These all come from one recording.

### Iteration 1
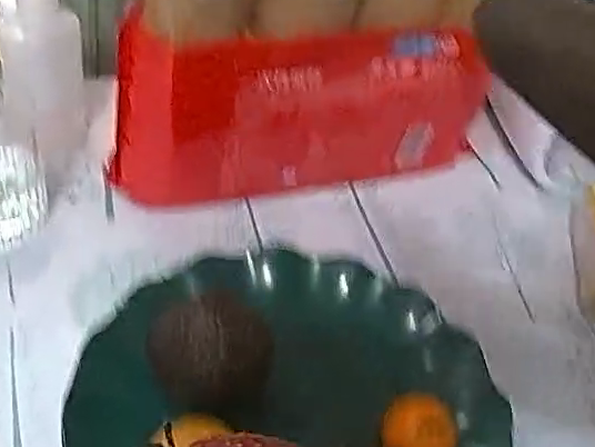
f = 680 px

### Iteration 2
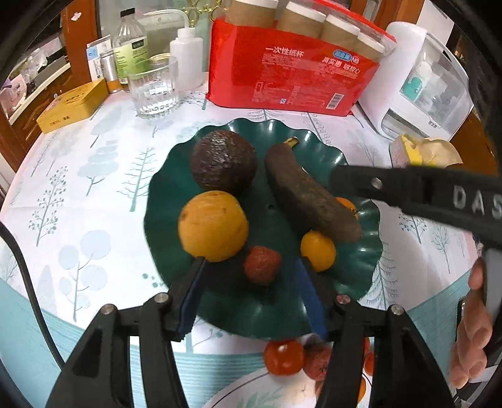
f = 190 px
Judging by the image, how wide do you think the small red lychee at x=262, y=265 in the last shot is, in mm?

about 27 mm

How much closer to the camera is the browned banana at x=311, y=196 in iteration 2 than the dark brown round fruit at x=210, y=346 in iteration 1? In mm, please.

181 mm

